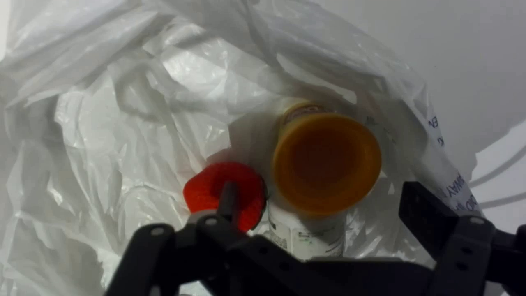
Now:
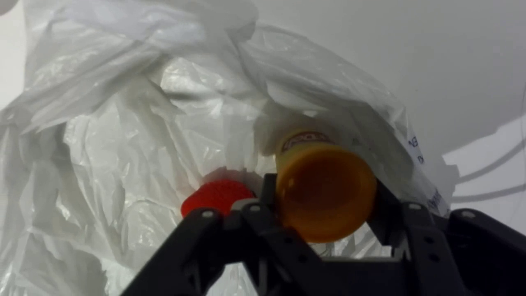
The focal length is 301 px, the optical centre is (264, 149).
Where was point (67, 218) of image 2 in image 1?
[59, 203]
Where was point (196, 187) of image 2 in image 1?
[198, 171]
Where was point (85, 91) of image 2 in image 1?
[78, 57]
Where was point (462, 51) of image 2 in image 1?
[483, 21]
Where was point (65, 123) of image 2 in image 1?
[56, 98]
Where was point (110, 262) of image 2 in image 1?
[107, 253]
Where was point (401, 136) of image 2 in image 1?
[420, 114]
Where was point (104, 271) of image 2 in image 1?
[100, 262]
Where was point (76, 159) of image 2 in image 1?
[69, 141]
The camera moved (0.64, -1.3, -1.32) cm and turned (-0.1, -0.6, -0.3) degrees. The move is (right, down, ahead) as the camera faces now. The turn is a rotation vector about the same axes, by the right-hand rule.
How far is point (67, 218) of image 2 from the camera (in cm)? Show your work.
In image 1: (59, 203)
Lens distortion: small
With the camera's turn undone = (59, 203) rotated by (0.1, 0.6, 0.3) degrees = (63, 201)
Disparity in y = 201 - 218 = -17 px
Pixels from centre = 201 - 149 = 52 px
Depth = (focal length · move down - pixels from centre · move ahead) / disparity = (301 · (-1.3) - 52 · (-1.32)) / (-17) = (-391.3 - (-68.64)) / (-17) = -322.66 / (-17) = 19.0 cm
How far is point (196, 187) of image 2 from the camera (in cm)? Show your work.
In image 1: (198, 171)
Lens distortion: small
With the camera's turn undone = (198, 171) rotated by (0.1, 0.6, 0.3) degrees = (201, 170)
Disparity in y = 170 - 187 = -17 px
Pixels from centre = 170 - 149 = 21 px
Depth = (focal length · move down - pixels from centre · move ahead) / disparity = (301 · (-1.3) - 21 · (-1.32)) / (-17) = (-391.3 - (-27.72)) / (-17) = -363.58 / (-17) = 21.4 cm
